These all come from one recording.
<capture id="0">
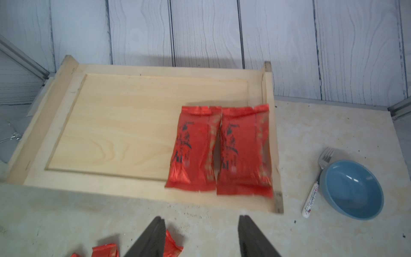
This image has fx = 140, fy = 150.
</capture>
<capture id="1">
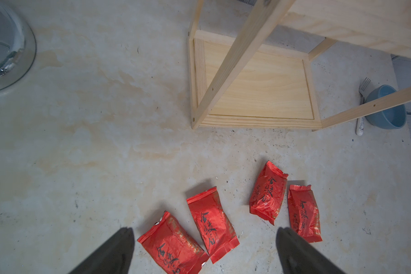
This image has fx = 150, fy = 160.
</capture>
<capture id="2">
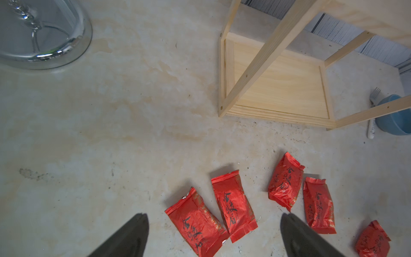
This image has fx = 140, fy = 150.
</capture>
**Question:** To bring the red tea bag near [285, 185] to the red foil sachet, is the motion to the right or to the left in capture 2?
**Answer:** Right

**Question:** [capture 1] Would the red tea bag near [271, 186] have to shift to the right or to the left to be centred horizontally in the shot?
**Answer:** Left

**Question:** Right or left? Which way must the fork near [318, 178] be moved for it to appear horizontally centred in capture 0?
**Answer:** Left

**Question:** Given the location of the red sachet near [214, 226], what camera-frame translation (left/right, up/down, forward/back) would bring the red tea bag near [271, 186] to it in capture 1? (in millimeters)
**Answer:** 104 mm to the left / 52 mm down / 31 mm back

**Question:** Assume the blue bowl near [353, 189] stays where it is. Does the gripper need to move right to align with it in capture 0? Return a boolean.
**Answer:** True

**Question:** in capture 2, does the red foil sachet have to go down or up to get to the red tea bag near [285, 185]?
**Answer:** Up

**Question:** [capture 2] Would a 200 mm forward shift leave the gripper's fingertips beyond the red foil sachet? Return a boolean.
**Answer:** True

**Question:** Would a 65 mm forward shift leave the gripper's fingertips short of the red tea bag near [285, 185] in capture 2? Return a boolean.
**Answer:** True

